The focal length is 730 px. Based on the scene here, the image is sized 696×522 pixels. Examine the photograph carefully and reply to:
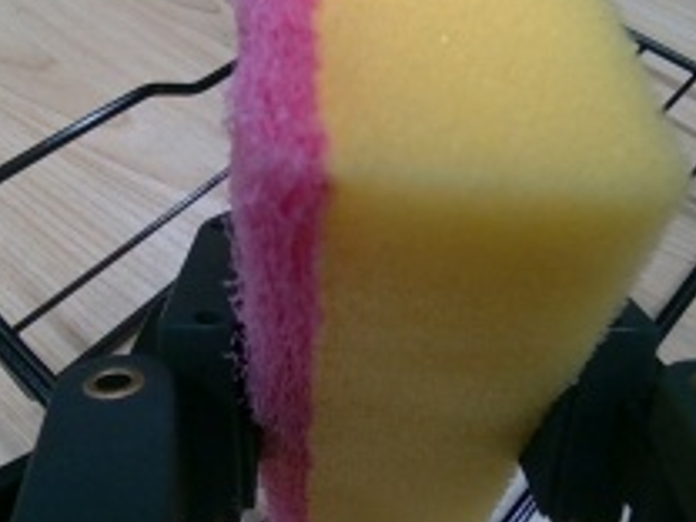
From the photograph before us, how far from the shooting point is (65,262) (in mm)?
212

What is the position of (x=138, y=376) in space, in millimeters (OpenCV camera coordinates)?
(-21, 12, 73)

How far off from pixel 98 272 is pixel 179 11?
0.12m

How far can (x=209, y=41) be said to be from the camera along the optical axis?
269mm

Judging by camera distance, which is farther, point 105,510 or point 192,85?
point 192,85

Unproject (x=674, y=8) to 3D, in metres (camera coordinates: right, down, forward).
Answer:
(0.129, -0.100, 0.290)

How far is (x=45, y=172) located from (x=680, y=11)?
0.25 metres

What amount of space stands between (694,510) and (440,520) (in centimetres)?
3.4

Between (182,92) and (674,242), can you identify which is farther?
(182,92)

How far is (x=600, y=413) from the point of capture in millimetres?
77

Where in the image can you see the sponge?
(446,215)

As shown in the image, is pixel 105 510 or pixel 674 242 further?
pixel 674 242

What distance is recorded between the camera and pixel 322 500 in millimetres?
83

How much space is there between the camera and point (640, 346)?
0.08 meters

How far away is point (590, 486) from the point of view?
8.1 centimetres

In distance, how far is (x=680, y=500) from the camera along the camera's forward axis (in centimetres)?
6.6

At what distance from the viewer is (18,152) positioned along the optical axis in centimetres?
23.4
